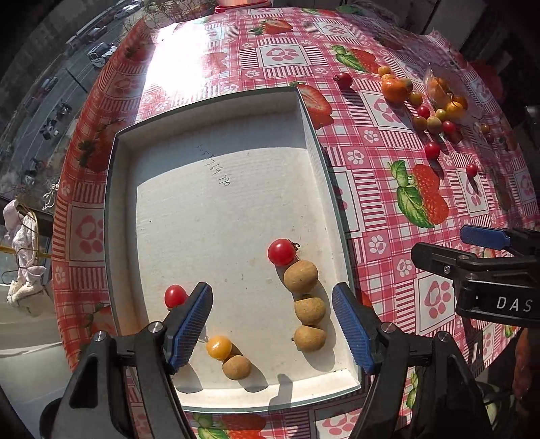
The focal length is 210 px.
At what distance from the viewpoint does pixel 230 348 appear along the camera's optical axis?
0.511 feet

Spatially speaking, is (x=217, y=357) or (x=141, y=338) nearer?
(x=141, y=338)

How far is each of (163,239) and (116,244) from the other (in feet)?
0.176

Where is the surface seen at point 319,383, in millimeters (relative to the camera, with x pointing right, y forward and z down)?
(45, 153, 143)

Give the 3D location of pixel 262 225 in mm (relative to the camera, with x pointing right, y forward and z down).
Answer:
(-9, 185, -5)

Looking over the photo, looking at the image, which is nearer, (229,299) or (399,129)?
(229,299)

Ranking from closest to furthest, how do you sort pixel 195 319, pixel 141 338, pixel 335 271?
pixel 141 338 → pixel 195 319 → pixel 335 271

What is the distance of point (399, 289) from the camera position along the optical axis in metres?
0.178

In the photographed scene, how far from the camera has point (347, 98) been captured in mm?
217

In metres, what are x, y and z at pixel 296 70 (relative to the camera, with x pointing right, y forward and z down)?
(0.033, 0.224, -0.222)

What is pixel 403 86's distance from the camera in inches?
7.42

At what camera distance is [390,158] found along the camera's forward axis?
0.663 ft

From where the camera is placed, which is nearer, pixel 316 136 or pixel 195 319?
pixel 195 319

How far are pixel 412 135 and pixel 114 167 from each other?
0.364 metres

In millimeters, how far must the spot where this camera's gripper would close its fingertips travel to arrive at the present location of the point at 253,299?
53

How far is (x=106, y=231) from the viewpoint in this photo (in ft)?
0.508

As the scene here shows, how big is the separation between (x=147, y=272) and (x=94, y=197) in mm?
120

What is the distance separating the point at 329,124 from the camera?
209mm

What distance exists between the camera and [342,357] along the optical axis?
0.167 meters

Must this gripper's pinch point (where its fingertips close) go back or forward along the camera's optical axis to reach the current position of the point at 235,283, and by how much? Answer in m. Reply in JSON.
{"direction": "forward", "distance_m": 0.046}

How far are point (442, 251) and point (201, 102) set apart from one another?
0.773 feet

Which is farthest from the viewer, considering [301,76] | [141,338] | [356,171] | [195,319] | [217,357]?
[301,76]

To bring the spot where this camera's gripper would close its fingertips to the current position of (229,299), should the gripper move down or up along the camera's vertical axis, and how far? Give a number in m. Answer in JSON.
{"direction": "down", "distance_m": 0.025}

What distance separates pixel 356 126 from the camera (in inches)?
8.24

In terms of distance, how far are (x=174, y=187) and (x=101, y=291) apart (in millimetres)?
147

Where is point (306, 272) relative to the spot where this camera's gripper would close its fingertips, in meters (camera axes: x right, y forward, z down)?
(0.026, 0.026, -0.003)

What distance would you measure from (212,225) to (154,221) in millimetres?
64
